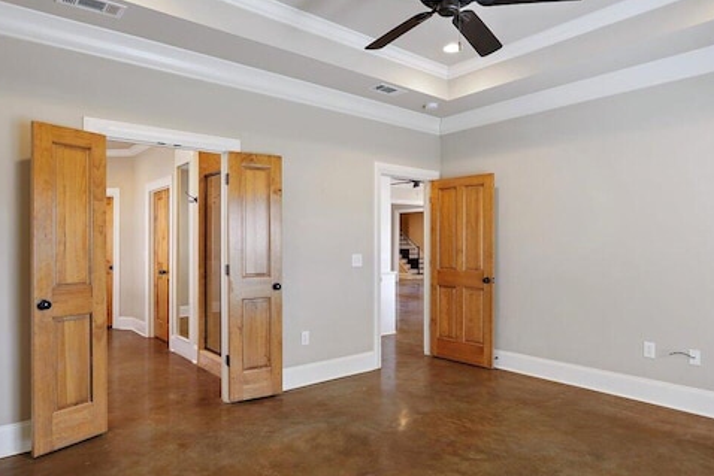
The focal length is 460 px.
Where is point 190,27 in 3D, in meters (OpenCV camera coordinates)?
(-1.22, -1.54, 3.49)

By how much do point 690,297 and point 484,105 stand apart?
288 cm

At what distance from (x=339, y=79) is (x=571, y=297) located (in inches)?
126

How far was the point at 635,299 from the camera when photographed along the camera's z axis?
13.7 ft

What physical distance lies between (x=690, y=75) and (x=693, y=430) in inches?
115

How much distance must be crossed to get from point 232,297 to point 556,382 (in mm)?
3393

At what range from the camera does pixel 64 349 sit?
123 inches

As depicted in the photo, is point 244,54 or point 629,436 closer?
point 629,436

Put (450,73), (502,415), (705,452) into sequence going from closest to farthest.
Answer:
(705,452)
(502,415)
(450,73)

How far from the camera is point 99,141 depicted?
3.38 m

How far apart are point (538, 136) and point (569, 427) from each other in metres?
3.01

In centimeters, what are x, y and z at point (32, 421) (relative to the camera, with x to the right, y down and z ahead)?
(-217, 123, 299)

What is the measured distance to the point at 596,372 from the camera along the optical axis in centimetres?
440

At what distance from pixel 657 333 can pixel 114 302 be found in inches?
303

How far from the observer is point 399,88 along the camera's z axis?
4.80 meters

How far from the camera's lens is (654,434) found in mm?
3333

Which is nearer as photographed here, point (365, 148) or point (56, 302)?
point (56, 302)

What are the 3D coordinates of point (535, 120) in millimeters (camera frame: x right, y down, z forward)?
(1936, -1267, 5026)

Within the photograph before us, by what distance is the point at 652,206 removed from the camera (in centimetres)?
413

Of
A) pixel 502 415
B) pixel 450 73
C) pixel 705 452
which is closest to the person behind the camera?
pixel 705 452

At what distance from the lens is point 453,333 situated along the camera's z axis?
553cm

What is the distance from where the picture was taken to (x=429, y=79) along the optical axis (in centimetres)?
499

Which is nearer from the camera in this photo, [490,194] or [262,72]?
[262,72]
